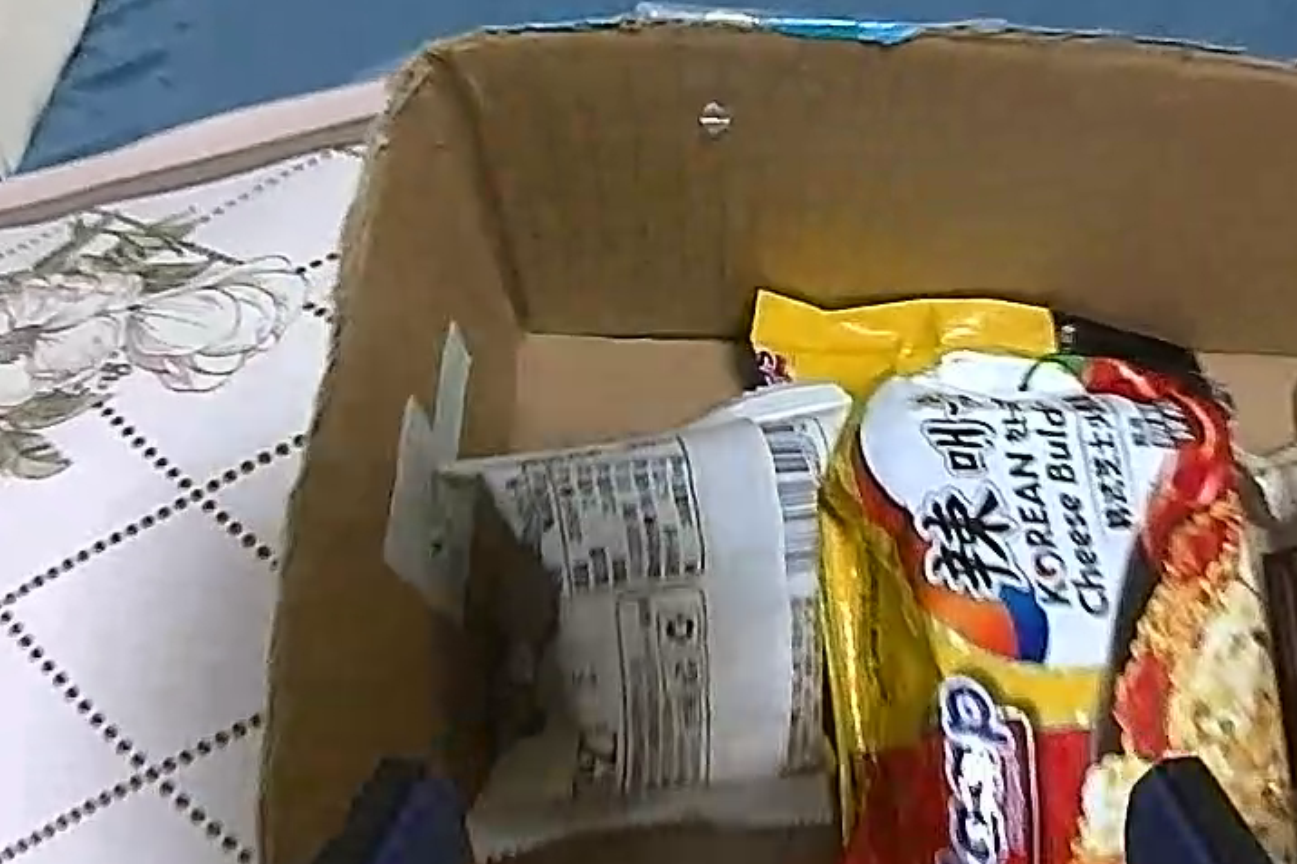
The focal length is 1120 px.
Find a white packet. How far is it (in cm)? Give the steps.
Position in the image: (680, 546)
Endpoints: (648, 438), (675, 819)
Apparent span = √((675 − 648)² + (819 − 438)²) = 382 px
Actual span ≈ 7.3 cm
Distance from the camera = focal length × actual span / apparent span = 1120 × 7.3 / 382 = 21.4 cm
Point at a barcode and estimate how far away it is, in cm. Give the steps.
Position in the image: (790, 441)
Endpoints: (789, 422), (813, 572)
Apparent span = √((813 − 789)² + (572 − 422)²) = 152 px
Actual span ≈ 2.9 cm
Distance from the camera = focal length × actual span / apparent span = 1120 × 2.9 / 152 = 21.4 cm
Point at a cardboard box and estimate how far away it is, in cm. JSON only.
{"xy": [589, 203], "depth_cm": 21.5}
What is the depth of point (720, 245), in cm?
23.1
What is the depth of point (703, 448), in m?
0.207
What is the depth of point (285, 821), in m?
0.135
